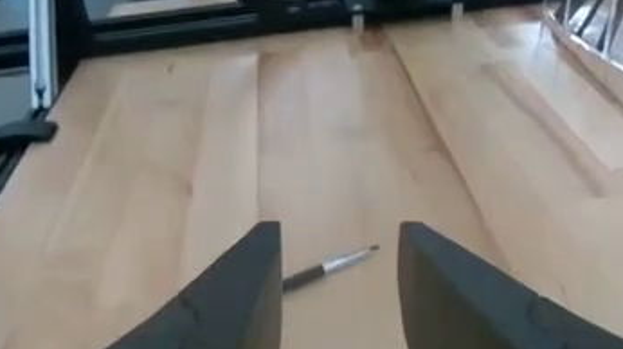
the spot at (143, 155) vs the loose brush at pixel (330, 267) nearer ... loose brush at pixel (330, 267)
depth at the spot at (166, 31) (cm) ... 62.6
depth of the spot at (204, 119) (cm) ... 49.6
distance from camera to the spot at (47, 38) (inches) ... 21.9
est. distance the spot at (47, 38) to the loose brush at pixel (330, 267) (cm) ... 39.6
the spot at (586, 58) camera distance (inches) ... 20.5
